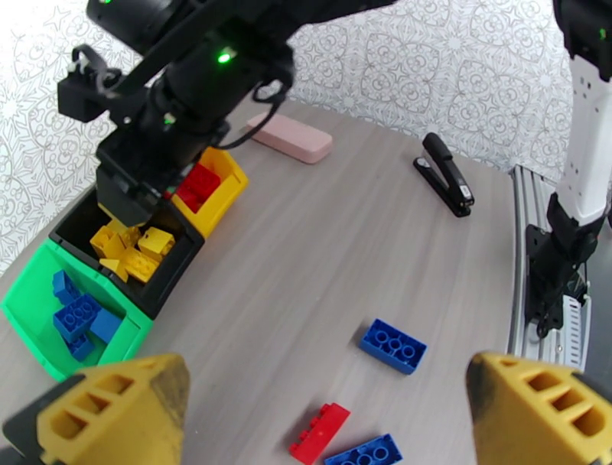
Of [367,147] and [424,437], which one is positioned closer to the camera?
[424,437]

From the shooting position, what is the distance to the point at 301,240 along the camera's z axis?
41.5cm

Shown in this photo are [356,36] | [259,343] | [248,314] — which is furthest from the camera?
[356,36]

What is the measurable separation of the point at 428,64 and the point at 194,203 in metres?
0.540

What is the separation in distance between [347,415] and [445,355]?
13.8 cm

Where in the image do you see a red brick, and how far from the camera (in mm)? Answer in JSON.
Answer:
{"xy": [319, 432], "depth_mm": 225}

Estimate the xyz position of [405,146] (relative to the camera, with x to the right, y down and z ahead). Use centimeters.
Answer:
(16.7, -15.1, 60.4)

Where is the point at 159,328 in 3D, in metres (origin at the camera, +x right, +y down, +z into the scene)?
(-0.180, 0.117, 0.307)

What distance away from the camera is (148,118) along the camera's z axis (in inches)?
7.05

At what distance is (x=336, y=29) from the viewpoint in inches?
24.60

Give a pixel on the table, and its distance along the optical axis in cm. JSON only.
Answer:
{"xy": [306, 252], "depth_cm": 40.2}

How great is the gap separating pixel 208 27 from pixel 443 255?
0.389 meters

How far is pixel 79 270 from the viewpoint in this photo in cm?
25.4

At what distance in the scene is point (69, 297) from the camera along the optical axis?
26.9 cm

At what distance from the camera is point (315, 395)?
27.7cm

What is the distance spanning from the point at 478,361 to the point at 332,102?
0.749 meters

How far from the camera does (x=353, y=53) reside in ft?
2.124

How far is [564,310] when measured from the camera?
34.8 cm

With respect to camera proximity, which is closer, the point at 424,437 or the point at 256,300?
the point at 424,437
